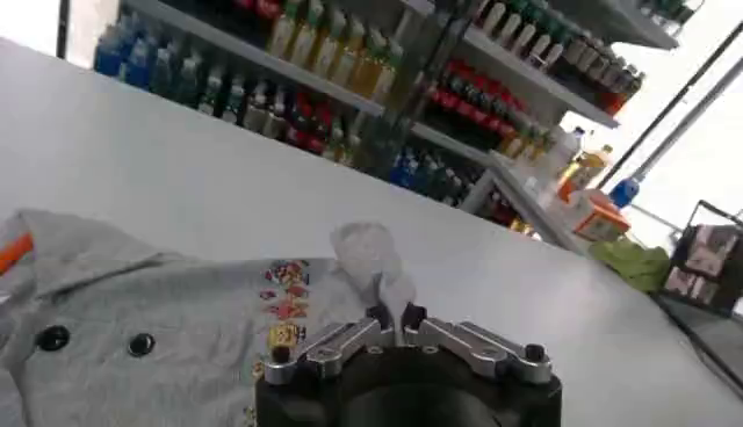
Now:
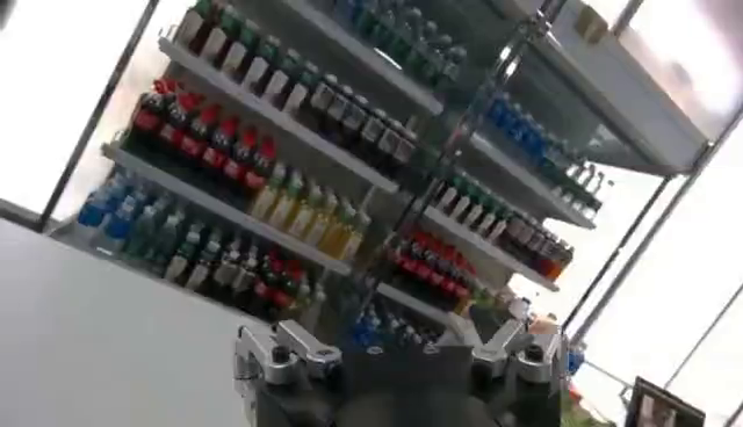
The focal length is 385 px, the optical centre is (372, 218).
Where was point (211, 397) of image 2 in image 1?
[225, 204]
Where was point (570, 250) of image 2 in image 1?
[639, 77]
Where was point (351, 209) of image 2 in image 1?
[380, 38]
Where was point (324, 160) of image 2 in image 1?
out of view
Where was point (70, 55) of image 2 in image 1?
out of view
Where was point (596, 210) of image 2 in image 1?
[682, 23]
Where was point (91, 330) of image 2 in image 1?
[87, 138]
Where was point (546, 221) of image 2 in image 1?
[613, 42]
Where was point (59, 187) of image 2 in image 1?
[61, 28]
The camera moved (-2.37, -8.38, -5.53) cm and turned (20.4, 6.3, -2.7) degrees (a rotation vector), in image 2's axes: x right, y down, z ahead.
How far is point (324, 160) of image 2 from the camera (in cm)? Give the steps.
Match in image 1: out of view, so can't triangulate
Depth by eye ≈ 169.1 cm
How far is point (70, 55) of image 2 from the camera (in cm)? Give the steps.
Match in image 1: out of view, so can't triangulate
Depth by eye ≈ 154.8 cm
